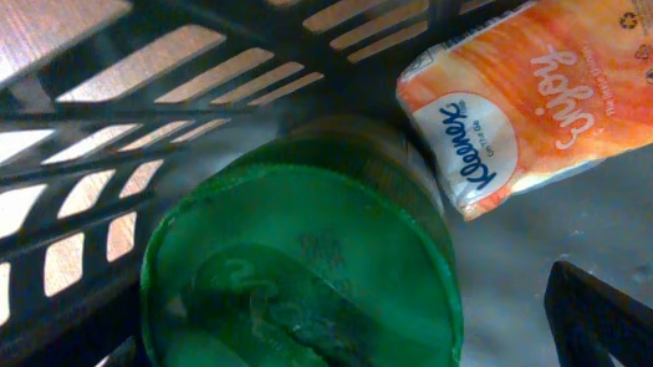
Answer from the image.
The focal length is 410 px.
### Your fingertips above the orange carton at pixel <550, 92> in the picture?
no

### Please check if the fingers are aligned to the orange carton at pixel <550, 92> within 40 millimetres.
no

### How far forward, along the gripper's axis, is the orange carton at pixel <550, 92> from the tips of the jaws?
4.0 centimetres

